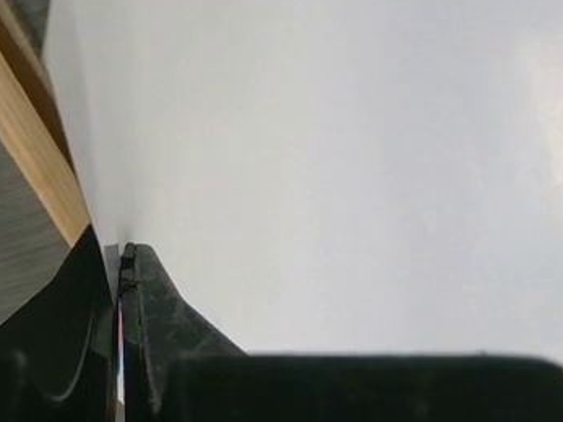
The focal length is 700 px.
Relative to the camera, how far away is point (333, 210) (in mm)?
284

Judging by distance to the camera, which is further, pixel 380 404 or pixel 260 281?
pixel 260 281

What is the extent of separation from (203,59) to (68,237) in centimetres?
7.5

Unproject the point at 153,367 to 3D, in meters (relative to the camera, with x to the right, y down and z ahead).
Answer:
(-0.014, 0.017, 0.076)

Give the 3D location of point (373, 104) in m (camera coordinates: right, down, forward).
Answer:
(0.032, -0.038, 0.259)

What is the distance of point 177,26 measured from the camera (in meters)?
0.22

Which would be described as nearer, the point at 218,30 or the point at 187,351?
the point at 187,351

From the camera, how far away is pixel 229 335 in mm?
313

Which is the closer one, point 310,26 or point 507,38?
point 310,26

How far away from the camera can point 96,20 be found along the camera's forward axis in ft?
0.69

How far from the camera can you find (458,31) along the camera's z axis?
250 mm

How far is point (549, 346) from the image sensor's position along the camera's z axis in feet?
1.23

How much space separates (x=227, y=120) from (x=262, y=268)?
0.242ft

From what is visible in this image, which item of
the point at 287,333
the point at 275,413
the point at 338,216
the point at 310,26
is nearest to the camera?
the point at 275,413

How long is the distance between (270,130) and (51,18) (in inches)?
3.45

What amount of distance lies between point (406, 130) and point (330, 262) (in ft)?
0.21

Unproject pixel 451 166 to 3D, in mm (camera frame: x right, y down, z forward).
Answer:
(63, -18, 287)

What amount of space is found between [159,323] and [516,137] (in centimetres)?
22.4

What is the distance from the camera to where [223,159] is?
25.5 cm

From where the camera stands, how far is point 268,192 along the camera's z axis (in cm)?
27.0

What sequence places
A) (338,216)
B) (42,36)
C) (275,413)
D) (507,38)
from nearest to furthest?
(275,413), (42,36), (507,38), (338,216)

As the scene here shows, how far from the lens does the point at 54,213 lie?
22.5 cm

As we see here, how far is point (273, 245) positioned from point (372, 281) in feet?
0.17
